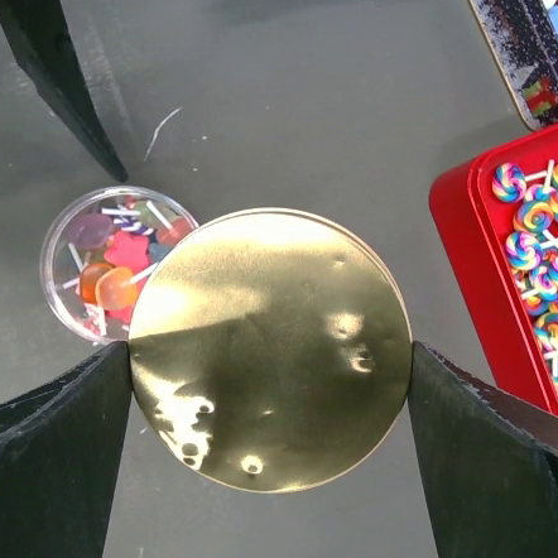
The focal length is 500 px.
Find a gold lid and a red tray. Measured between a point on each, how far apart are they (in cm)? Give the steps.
Gold lid: pixel (270, 347), depth ≈ 14.0 cm
Red tray: pixel (456, 251), depth ≈ 32.3 cm
Difference in the image plane ≈ 12.3 cm
Depth difference = 32.3 − 14.0 = 18.3 cm
Straight-line distance = √(difference in the image plane² + depth difference²) = √(12.3² + 18.3²) = 22.0 cm
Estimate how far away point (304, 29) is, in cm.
32.4
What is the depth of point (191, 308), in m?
0.14
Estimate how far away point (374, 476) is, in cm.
32.9
